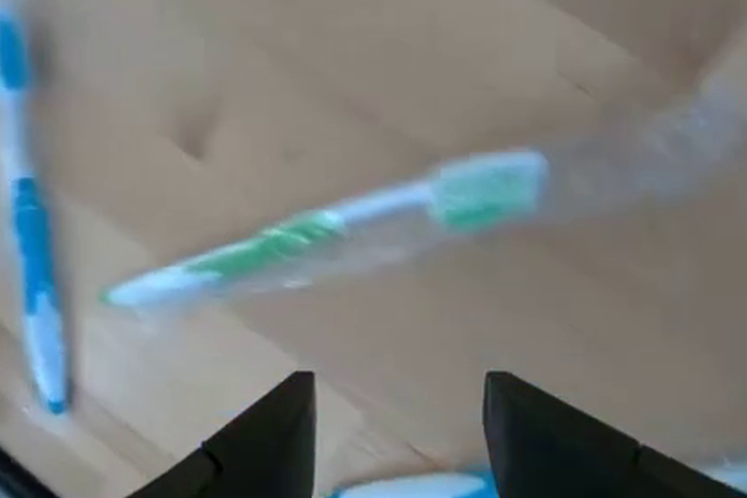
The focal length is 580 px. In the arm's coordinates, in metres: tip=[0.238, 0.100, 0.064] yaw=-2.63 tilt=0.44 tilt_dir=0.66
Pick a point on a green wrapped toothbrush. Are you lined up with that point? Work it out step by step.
Green wrapped toothbrush: at (352, 214)
Spot straight below the gripper: (498, 264)
Gap right in the picture ≈ -0.047 m
Gap up in the picture ≈ 0.010 m
Picture right, in the arm's axes = (cos(yaw), sin(yaw)) = (cos(-2.63), sin(-2.63)) = (-0.872, -0.490)
Picture up, in the arm's axes = (-sin(yaw), cos(yaw)) = (0.490, -0.872)
Move = gap right × picture right + gap up × picture up = -0.047 × (-0.872, -0.490) + 0.010 × (0.490, -0.872) = (0.046, 0.014) m
New position = tip + move = (0.238, 0.100) + (0.046, 0.014) = (0.284, 0.114) m
Length of the move = √(0.046² + 0.014²) = 0.048 m
Lined up (within 0.02 m)? 0.048 ≥ 0.02, so no
